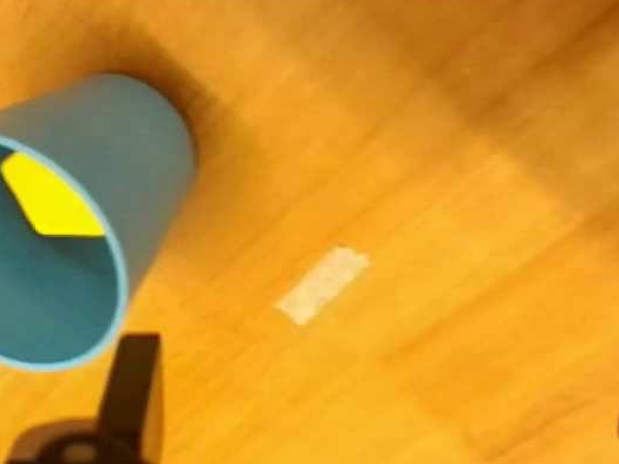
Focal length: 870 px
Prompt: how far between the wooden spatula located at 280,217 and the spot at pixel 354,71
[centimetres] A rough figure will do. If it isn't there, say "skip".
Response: skip

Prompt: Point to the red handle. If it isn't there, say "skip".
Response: skip

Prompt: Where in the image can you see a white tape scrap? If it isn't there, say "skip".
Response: 321,286

